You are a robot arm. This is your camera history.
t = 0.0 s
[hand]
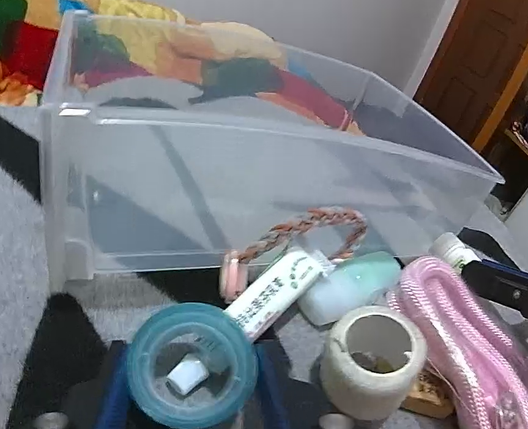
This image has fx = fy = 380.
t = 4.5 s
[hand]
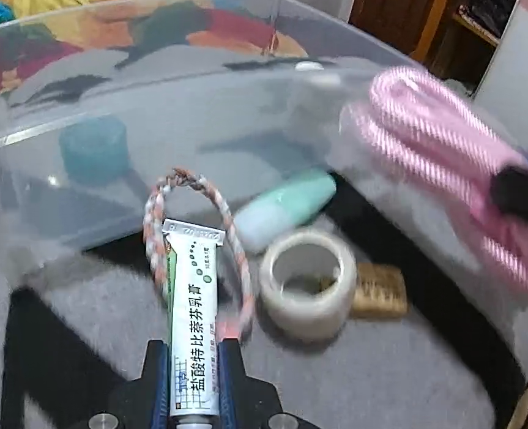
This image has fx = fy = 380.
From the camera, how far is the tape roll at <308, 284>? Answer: 6.6 inches.
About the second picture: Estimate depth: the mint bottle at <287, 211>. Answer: 7.2 inches.
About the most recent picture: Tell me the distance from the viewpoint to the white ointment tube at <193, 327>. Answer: 4.4 inches.
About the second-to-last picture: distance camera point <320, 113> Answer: 12.8 inches.
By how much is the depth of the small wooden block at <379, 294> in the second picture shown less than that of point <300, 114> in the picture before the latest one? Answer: 6.2 inches.
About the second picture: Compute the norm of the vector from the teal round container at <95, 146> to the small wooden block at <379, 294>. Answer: 5.2 inches.
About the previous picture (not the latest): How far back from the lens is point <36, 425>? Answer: 2.4 inches.
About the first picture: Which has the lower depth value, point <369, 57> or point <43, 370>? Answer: Point <43, 370>.
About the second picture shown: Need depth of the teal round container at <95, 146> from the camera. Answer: 4.9 inches.
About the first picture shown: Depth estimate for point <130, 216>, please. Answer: 4.9 inches.
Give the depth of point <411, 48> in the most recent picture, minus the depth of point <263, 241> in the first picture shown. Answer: 72.6 inches.
